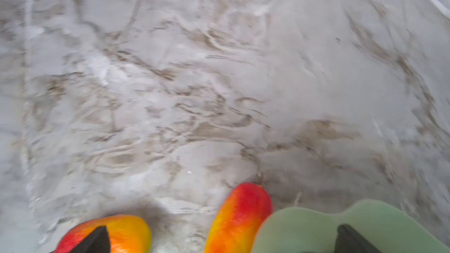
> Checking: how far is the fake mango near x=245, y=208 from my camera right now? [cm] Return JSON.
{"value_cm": 19.0}
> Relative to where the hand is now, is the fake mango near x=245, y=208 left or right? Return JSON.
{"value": "right"}
